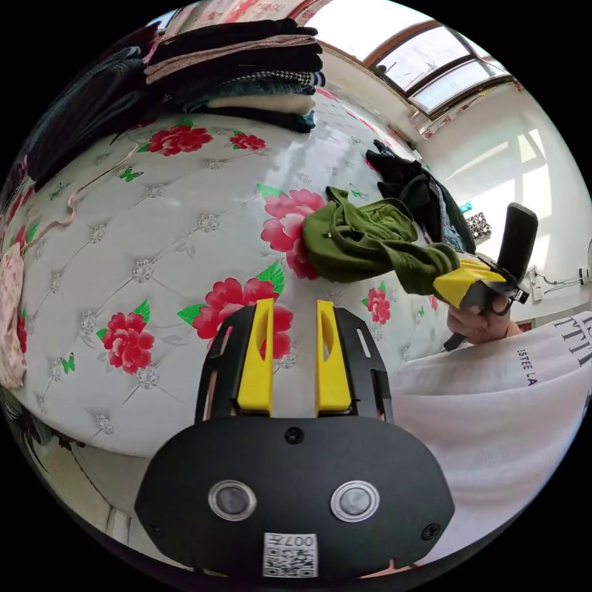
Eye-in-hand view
Give me the direct distance from the point at [205, 295] to the point at [335, 288]. (in centimeters) That's roughly 24.0 centimetres.
Give me the direct distance from the point at [150, 357] to the point at [180, 287]. (in centimeters) That's roughly 11.5 centimetres.
Give me the direct distance from the point at [287, 423] to the point at [408, 304]. (in centimeters) That's roughly 53.2 centimetres.
The point at [335, 288] is how far from the camera (centimeters)? Close to 34.4 centimetres.
